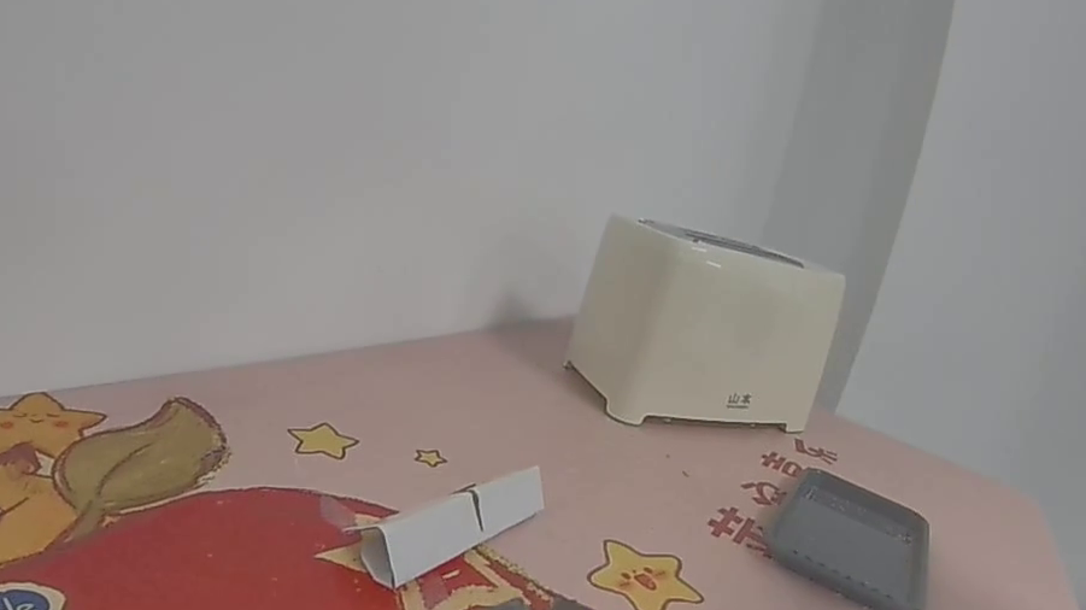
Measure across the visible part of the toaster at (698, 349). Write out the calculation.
True span: about 15.6 cm
Opposite edges: (681, 419), (726, 237)
Span in pixels = sqrt((726 - 681)^2 + (419 - 237)^2) = 187 px
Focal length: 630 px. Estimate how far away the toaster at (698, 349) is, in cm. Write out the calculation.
Distance = focal length * true span / span in pixels = 630 * 15.6 / 187 = 52.6 cm
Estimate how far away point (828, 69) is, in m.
0.911
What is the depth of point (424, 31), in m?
0.470
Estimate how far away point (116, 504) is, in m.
0.253
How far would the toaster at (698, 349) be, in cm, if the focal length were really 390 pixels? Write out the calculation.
Distance = focal length * true span / span in pixels = 390 * 15.6 / 187 = 32.5 cm
